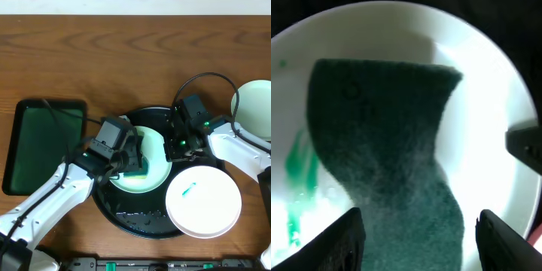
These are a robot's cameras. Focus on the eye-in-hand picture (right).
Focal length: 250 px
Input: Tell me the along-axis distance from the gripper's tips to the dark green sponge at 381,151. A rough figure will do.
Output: about 6 centimeters
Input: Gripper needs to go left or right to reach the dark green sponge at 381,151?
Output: left
